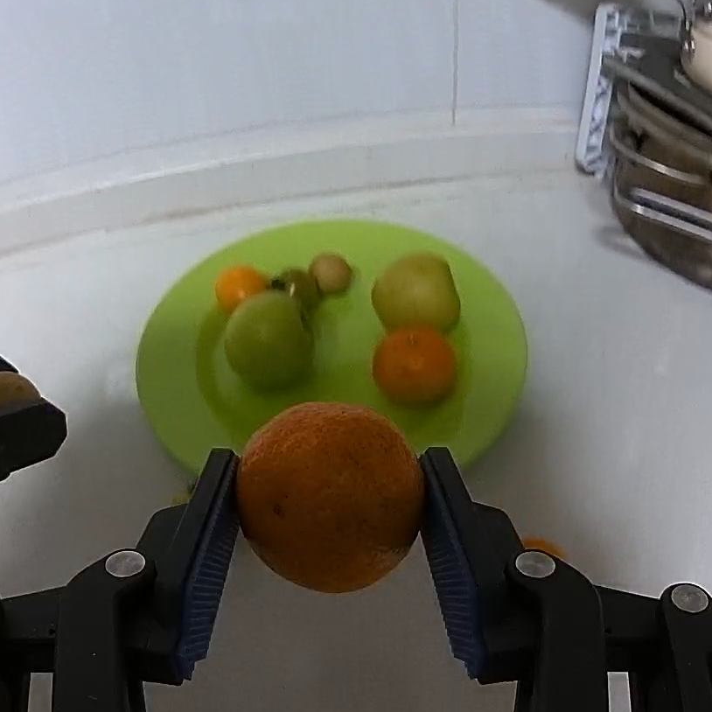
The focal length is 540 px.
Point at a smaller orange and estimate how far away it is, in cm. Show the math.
Location: (415, 364)
Opposite edges: (372, 365), (457, 365)
Apparent size = 457 - 372 = 85 px
Physical size ≈ 4.3 cm
Distance from the camera = focal length * physical size / apparent size = 540 * 4.3 / 85 = 27.3 cm
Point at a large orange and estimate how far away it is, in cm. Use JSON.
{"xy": [328, 490], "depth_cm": 9.6}
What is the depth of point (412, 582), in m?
0.215
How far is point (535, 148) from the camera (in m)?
0.454
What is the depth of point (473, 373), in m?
0.283
